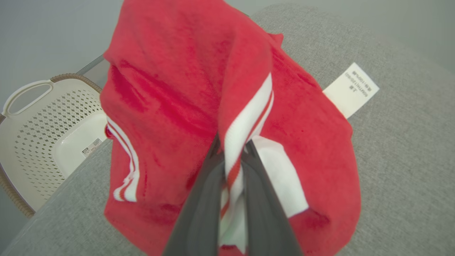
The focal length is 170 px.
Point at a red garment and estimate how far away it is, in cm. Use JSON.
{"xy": [170, 88], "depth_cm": 12.9}
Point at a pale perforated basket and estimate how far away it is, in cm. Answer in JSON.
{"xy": [39, 117], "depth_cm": 41.6}
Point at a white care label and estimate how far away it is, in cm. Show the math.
Pixel: (350, 89)
Edge pixels: (338, 76), (364, 104)
Size in the image = sqrt((364 - 338)**2 + (104 - 76)**2) = 38 px
Actual size ~ 2.5 cm
Depth = focal length * actual size / size in the image = 170 * 2.5 / 38 = 11.2 cm
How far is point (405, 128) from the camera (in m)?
0.14
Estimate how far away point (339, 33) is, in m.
0.20
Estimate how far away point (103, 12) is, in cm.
43.7
